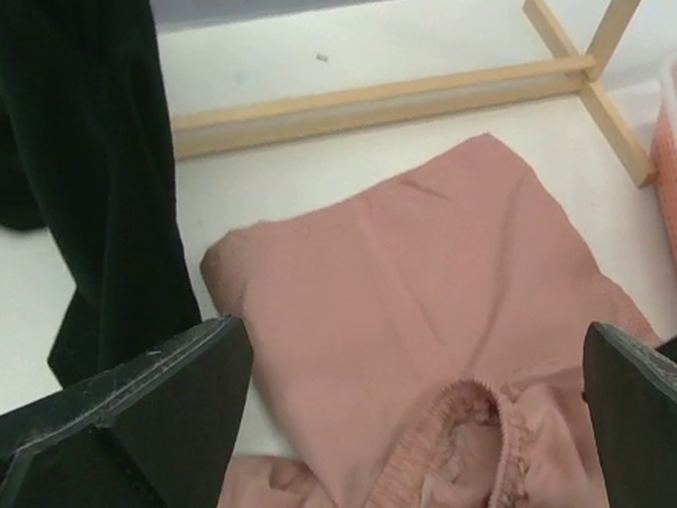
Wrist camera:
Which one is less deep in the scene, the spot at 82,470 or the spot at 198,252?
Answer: the spot at 82,470
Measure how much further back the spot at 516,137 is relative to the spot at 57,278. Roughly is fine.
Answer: approximately 12 cm
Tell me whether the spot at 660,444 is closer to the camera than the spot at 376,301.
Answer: yes
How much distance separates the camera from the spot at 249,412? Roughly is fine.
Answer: approximately 47 cm
